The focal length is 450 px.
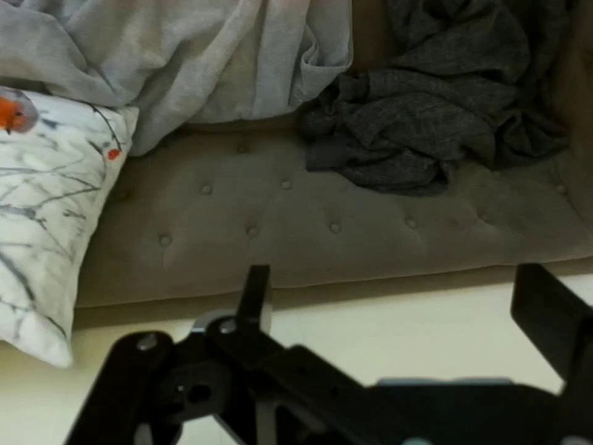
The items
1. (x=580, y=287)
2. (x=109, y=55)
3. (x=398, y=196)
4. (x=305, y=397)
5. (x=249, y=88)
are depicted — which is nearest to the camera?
(x=305, y=397)

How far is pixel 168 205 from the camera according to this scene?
894 mm

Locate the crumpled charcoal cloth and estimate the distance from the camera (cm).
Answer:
(436, 118), 87.7 cm

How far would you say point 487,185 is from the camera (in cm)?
100.6

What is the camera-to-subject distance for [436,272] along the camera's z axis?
3.215 feet

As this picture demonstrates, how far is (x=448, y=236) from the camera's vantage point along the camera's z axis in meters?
0.939

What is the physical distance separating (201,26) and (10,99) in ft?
1.063

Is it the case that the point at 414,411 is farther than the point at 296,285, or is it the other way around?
the point at 296,285

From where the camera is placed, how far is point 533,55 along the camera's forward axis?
2.998 ft

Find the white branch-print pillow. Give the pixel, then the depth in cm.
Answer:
[3,228], 61.9 cm

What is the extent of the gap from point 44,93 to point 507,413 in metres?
0.860

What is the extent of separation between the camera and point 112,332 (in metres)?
0.880

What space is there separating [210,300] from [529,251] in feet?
2.217

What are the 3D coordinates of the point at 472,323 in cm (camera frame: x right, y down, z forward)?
(36.2, 20.7, 91.9)

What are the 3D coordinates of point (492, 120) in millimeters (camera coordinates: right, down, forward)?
(406, -210, 928)

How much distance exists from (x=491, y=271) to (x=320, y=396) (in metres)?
1.008

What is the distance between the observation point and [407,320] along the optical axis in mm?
923

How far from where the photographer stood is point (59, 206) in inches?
26.88

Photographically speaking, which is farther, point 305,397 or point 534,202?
point 534,202
